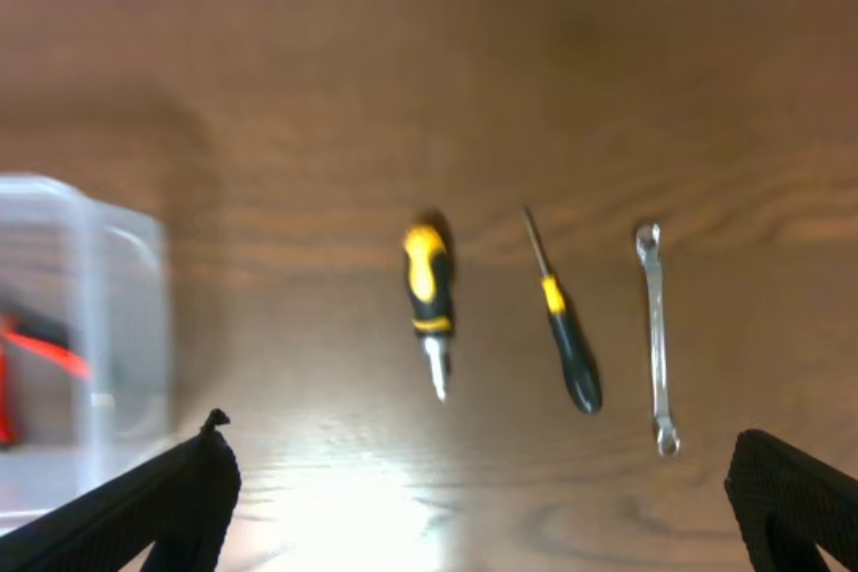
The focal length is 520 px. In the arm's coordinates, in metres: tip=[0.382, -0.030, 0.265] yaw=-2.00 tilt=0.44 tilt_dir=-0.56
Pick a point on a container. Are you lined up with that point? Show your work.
Container: at (67, 248)
Spot straight below the gripper: (455, 333)
Error right in the image ≈ -0.274 m
Error up in the image ≈ 0.057 m
Image right, in the arm's axes = (cos(yaw), sin(yaw)) = (cos(-2.00), sin(-2.00)) = (-0.416, -0.909)
Image up, in the arm's axes = (-sin(yaw), cos(yaw)) = (0.909, -0.416)
Move = error right × image right + error up × image up = -0.274 × (-0.416, -0.909) + 0.057 × (0.909, -0.416) = (0.166, 0.225) m
Target = tip + move = (0.382, -0.030) + (0.166, 0.225) = (0.548, 0.195) m
Length of the move = √(0.166² + 0.225²) = 0.280 m
Lined up (within 0.02 m)? 0.280 ≥ 0.02, so no
